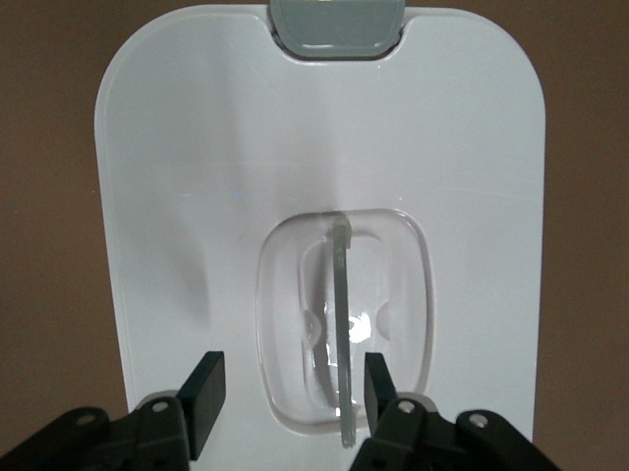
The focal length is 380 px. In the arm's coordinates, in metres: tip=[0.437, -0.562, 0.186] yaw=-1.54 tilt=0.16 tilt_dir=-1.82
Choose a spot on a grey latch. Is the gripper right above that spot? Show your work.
Grey latch: at (315, 28)
Spot straight below the gripper: (286, 345)
Offset right in the picture ≈ 0.017 m
Offset up in the picture ≈ 0.158 m
Picture right, in the arm's axes = (cos(yaw), sin(yaw)) = (cos(-1.54), sin(-1.54)) = (0.031, -1.000)
Picture up, in the arm's axes = (-sin(yaw), cos(yaw)) = (1.000, 0.031)
Move = offset right × picture right + offset up × picture up = 0.017 × (0.031, -1.000) + 0.158 × (1.000, 0.031) = (0.159, -0.012) m
Goal = tip + move = (0.437, -0.562) + (0.159, -0.012) = (0.596, -0.574) m
Length of the move = √(0.159² + (-0.012)²) = 0.159 m
Lined up (within 0.02 m)? 0.159 ≥ 0.02, so no
